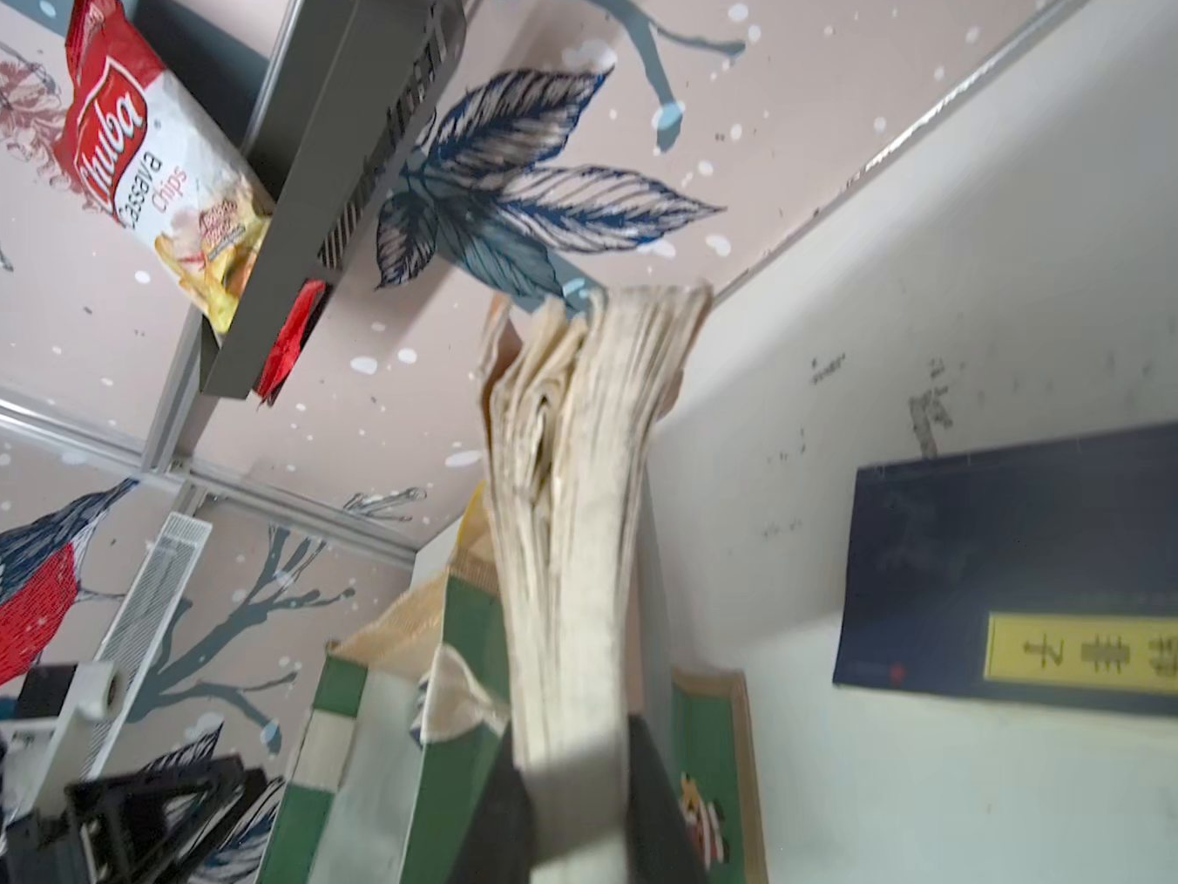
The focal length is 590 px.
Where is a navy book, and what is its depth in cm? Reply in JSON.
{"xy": [1084, 581], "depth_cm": 26.3}
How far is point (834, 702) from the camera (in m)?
0.347
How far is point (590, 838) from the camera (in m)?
0.074
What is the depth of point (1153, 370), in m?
0.284
